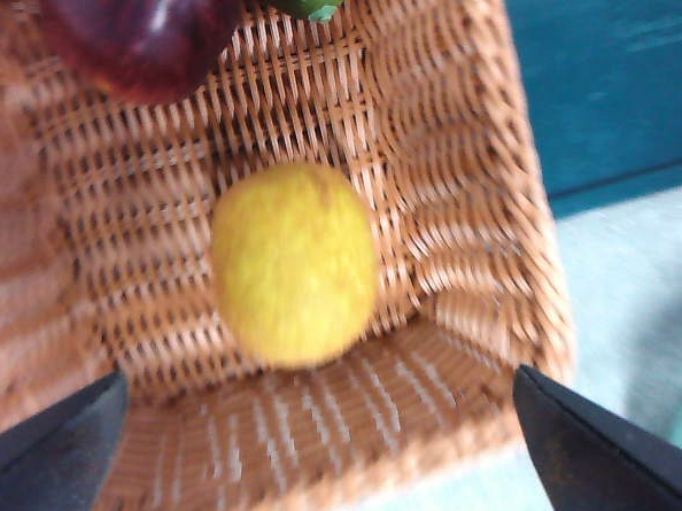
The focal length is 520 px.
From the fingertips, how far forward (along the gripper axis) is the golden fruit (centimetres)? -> 4.9 cm ahead.
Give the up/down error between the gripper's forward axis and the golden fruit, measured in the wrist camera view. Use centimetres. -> About 1.1 cm up.
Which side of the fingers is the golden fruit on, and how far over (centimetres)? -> Close to 1.0 cm to the left.
